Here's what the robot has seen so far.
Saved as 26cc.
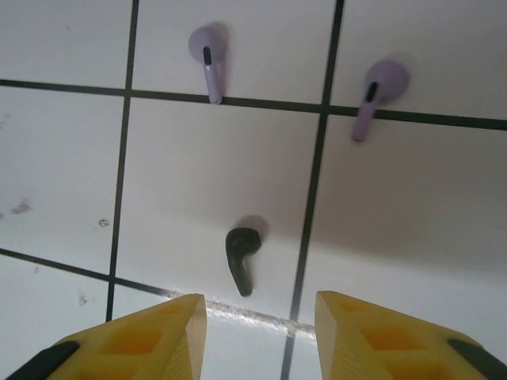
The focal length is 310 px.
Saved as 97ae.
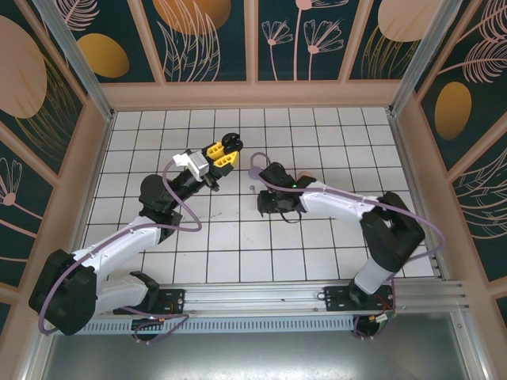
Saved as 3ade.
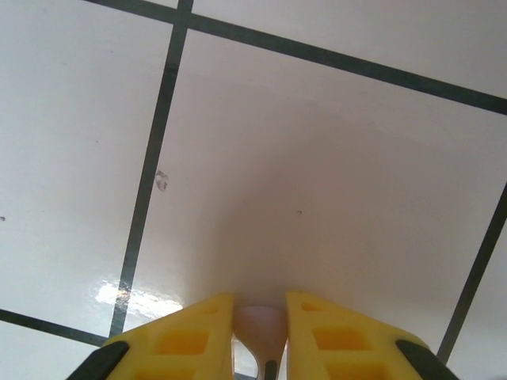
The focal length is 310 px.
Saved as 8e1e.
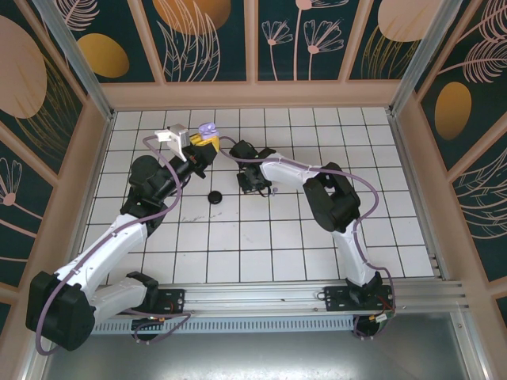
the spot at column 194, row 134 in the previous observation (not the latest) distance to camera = 87 millimeters
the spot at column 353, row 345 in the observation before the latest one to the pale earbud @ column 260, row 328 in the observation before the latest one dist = 30 millimeters
